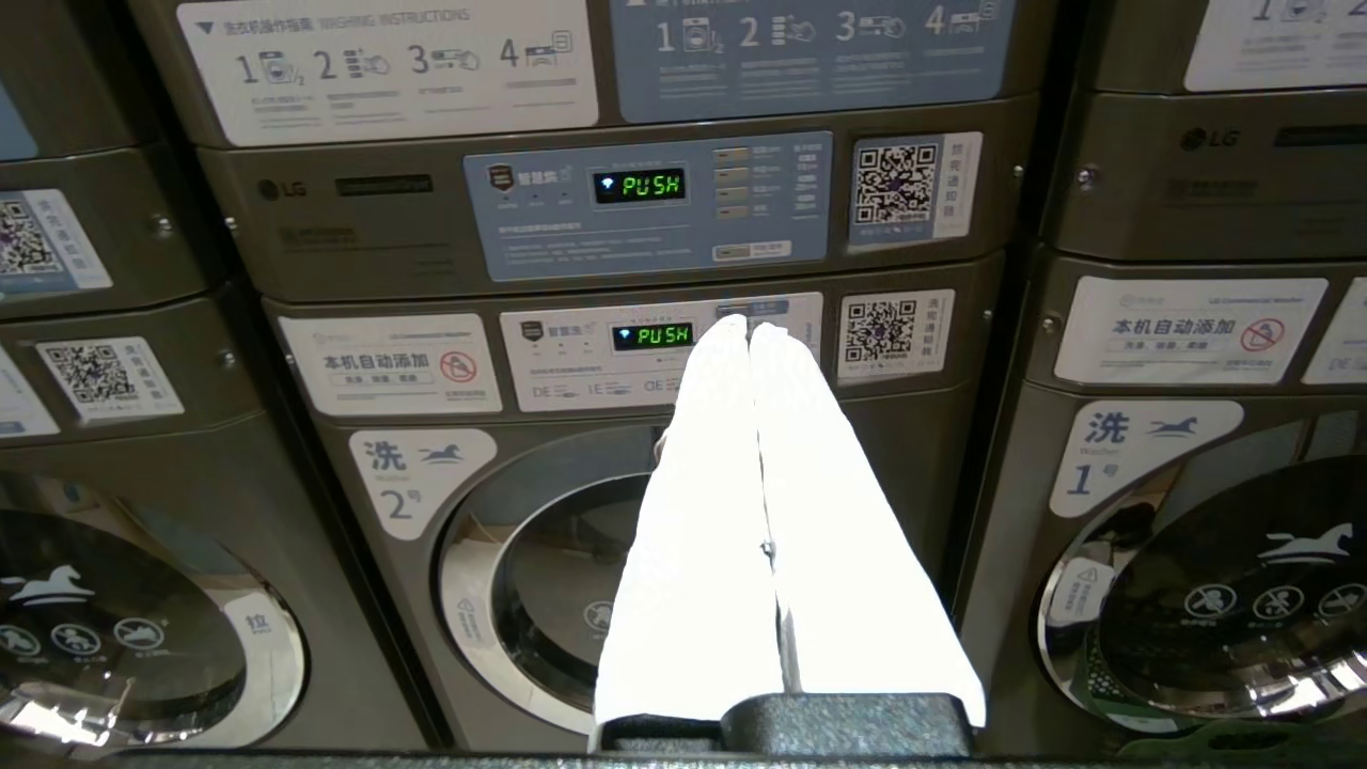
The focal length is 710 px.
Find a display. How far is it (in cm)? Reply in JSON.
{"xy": [628, 185], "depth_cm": 55.1}
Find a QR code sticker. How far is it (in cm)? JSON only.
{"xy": [894, 190], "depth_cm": 56.8}
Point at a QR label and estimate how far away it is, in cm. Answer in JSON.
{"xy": [894, 324], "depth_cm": 63.9}
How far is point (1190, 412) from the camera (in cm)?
66.5
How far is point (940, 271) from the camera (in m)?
0.613
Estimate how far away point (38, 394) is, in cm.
65.8
